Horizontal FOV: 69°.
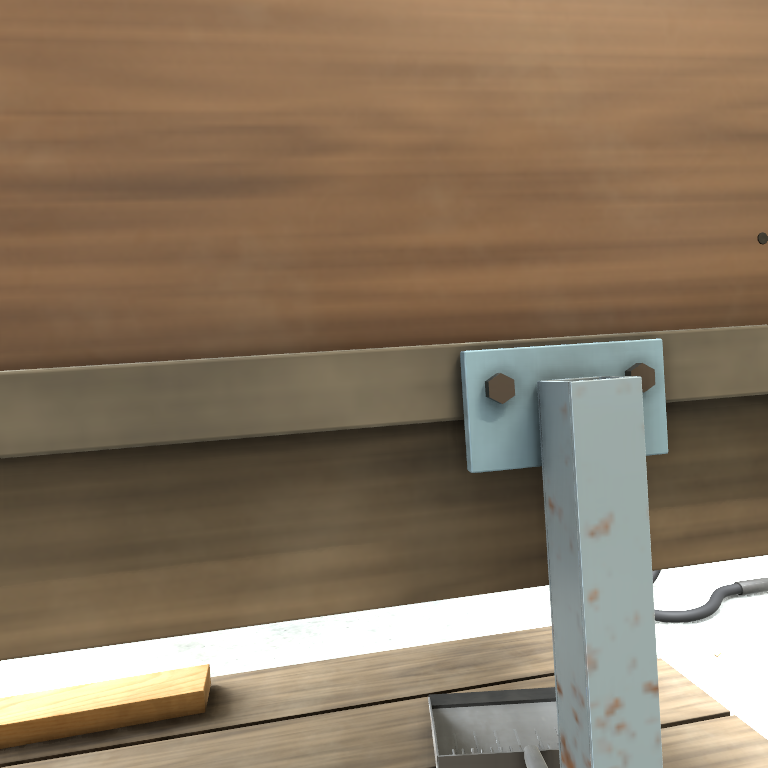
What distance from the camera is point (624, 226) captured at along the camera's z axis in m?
0.303

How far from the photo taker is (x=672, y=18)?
1.001 ft

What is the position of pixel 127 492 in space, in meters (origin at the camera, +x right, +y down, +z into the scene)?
(-0.124, 0.053, 0.269)

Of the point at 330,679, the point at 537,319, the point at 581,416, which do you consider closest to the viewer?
the point at 581,416

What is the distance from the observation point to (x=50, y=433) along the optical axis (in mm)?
231

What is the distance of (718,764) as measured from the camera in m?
0.734

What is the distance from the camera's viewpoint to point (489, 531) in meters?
0.299

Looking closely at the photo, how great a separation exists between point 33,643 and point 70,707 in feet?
2.713

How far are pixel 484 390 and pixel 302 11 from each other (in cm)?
20.7

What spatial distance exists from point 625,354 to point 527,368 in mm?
50

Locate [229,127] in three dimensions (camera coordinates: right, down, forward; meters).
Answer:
(-0.075, -0.125, 0.270)

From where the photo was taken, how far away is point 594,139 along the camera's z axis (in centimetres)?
29.9

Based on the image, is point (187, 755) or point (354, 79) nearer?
point (354, 79)

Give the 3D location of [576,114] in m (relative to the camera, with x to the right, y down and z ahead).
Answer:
(0.103, -0.144, 0.297)

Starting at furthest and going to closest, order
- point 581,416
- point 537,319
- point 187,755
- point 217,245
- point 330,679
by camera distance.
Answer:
point 330,679 → point 187,755 → point 537,319 → point 217,245 → point 581,416

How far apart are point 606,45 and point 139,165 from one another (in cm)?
25.1

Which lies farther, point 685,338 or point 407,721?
point 407,721

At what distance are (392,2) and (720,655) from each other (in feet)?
5.533

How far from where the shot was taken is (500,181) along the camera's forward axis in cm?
29.2

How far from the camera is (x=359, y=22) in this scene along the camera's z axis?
0.279 metres

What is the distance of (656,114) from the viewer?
0.304m

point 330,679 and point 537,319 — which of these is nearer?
point 537,319

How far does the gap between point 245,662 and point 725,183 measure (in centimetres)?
163.3
